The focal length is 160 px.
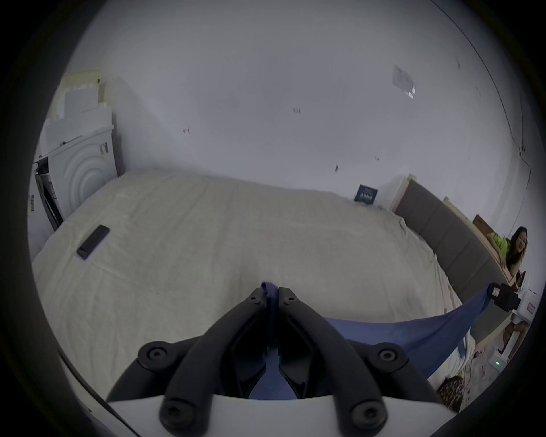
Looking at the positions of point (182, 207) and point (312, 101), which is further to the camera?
point (312, 101)

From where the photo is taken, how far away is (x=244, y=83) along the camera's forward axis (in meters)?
0.678

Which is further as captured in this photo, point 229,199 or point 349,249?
point 229,199

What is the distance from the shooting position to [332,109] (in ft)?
2.499

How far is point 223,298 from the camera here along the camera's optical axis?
355mm

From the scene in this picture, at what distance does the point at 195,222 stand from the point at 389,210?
1374mm

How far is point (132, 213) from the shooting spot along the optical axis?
49.9 cm

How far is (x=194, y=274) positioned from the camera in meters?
0.385

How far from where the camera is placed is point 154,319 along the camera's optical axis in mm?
257

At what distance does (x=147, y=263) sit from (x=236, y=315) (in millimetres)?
459

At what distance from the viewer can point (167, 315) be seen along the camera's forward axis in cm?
27.6

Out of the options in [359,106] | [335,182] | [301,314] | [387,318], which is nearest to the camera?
[301,314]

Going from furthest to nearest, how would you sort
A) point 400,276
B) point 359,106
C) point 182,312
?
point 359,106, point 400,276, point 182,312

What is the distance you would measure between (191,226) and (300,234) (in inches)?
16.12

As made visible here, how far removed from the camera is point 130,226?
447mm

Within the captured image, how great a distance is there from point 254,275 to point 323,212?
51.9 cm

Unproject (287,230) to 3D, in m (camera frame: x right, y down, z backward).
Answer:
(0.054, 0.046, -0.625)

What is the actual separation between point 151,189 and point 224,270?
24.97 inches

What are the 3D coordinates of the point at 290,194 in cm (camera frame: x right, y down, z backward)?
(9.6, -14.2, -91.6)

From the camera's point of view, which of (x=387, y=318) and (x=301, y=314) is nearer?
(x=301, y=314)

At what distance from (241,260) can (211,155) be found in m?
0.754

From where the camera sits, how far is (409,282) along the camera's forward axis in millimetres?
476

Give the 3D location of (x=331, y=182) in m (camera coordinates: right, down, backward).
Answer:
(0.396, -0.249, -1.034)
